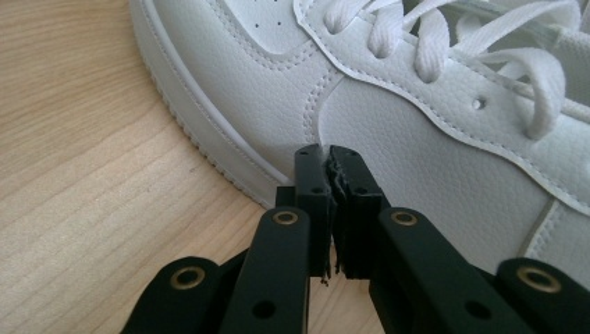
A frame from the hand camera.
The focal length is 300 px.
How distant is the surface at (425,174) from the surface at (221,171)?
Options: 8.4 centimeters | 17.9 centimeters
8.4 centimeters
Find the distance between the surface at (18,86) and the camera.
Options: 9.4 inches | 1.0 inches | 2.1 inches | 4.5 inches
4.5 inches
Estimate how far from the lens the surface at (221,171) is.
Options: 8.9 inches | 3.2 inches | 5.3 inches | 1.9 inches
5.3 inches
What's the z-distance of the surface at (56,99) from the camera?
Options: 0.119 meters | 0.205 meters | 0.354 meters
0.119 meters
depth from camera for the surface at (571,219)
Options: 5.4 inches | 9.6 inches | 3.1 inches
3.1 inches
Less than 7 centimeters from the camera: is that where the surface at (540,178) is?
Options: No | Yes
No
